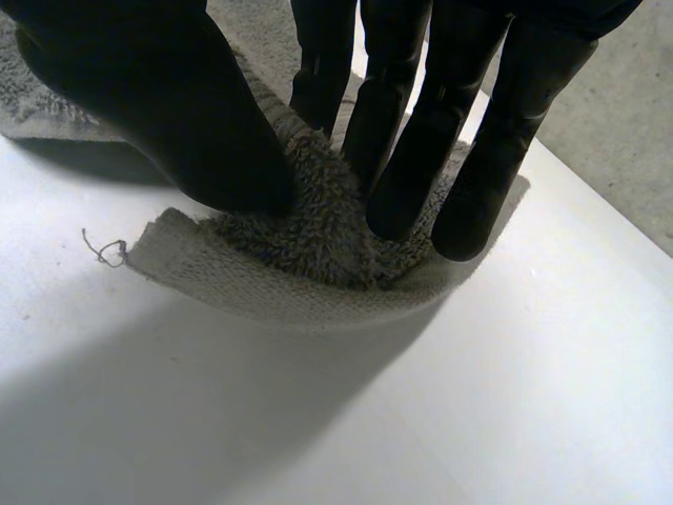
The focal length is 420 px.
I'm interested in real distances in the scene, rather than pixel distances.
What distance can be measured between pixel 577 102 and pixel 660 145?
111mm

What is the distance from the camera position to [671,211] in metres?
0.52

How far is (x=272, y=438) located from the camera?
132 millimetres

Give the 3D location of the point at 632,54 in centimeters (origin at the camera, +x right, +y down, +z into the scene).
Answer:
(36.3, -23.6, 49.8)

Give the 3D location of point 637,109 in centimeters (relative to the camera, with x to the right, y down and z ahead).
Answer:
(38.0, -17.3, 51.1)

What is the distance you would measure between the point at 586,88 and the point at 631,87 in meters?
0.05

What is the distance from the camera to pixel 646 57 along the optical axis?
491mm

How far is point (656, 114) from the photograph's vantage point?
0.50 m

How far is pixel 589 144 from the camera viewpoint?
21.74 inches

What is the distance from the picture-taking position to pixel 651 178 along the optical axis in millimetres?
524

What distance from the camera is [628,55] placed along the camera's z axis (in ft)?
1.64

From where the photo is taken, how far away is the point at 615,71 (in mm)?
512

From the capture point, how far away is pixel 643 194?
0.53 meters

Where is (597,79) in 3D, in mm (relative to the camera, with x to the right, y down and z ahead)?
(339, -217, 525)
